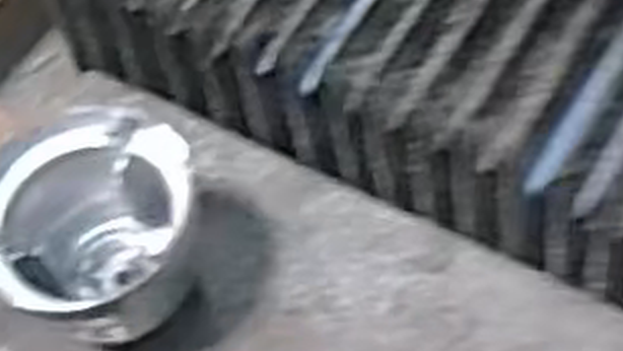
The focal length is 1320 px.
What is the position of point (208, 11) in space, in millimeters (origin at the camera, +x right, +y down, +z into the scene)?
(-46, -73, 593)

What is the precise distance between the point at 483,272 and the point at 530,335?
0.116ft

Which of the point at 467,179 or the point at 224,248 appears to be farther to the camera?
the point at 224,248

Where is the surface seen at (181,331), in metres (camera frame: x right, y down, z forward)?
(-0.058, 0.070, 0.603)

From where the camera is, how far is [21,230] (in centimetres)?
58.2

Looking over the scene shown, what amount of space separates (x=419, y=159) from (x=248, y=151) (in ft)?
0.350

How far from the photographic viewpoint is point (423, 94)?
1.821 ft

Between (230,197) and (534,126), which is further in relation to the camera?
(230,197)

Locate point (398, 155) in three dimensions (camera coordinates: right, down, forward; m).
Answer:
(0.039, -0.009, 0.585)

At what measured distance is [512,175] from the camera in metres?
0.545

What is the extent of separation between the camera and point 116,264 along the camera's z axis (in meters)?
0.619

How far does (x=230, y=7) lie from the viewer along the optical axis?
0.592 m

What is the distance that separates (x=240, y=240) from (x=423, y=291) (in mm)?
89

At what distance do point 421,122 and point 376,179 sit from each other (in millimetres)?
70

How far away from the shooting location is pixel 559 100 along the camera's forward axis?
1.789ft

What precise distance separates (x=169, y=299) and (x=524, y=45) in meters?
0.189

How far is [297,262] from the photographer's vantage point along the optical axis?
61.5 cm

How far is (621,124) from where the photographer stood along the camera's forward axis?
53.9 centimetres

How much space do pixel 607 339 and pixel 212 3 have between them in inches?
9.14

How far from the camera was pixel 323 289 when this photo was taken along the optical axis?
0.606 metres
